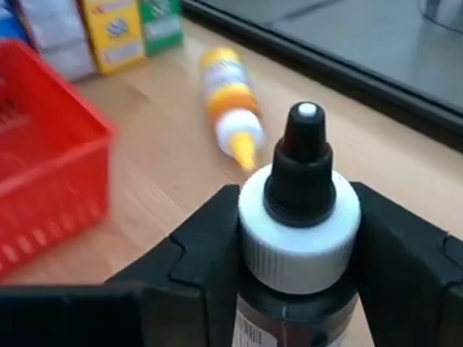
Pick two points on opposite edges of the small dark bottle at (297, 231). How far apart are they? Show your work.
Real span ≈ 2.3 cm
Edge pixels: (242, 229), (355, 234)
Apparent span = √((355 - 242)² + (234 - 229)²) = 113 px
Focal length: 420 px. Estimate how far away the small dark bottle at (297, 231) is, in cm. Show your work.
Depth = focal length · real span / apparent span = 420 · 2.3 / 113 = 8.5 cm
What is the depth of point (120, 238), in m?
0.22
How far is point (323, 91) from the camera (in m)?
0.33
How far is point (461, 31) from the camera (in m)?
2.39
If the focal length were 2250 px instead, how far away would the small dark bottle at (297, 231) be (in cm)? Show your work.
Depth = focal length · real span / apparent span = 2250 · 2.3 / 113 = 45.8 cm
